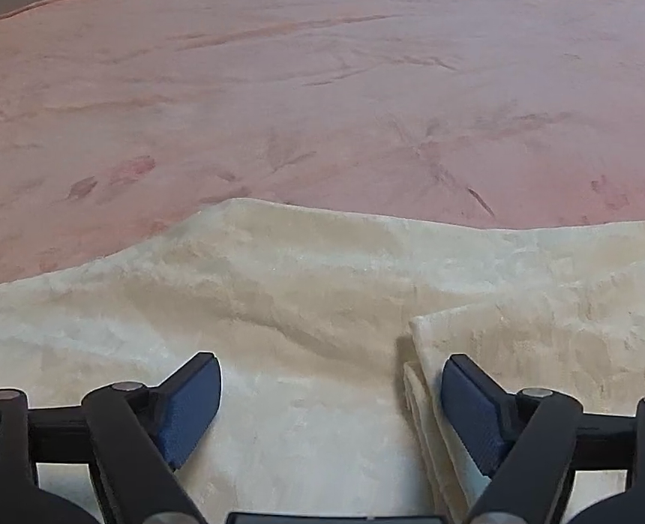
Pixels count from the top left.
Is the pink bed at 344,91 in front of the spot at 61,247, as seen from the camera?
no
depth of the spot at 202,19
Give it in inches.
18.1 in
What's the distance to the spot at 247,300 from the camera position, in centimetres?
19.2 cm
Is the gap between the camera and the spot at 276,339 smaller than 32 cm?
yes
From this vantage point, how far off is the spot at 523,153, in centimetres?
28.4 cm
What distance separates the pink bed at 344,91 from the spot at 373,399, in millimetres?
226 mm
